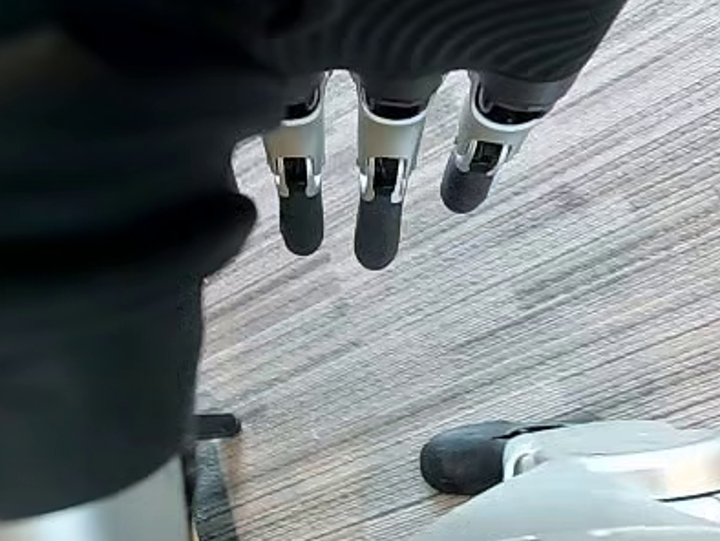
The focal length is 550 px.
range to the surface at x=543, y=410: 541 millimetres
depth at the surface at x=402, y=289: 617 millimetres
camera-to-surface at x=114, y=209 distance: 46 millimetres
farther from viewpoint the surface at x=324, y=42 vs the surface at x=549, y=211: The surface at x=549, y=211
